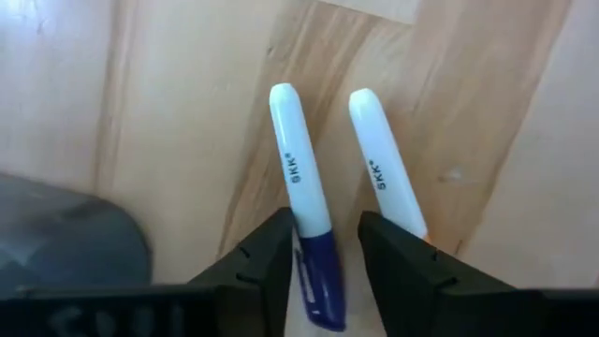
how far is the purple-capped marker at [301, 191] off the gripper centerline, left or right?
0.010m to the left
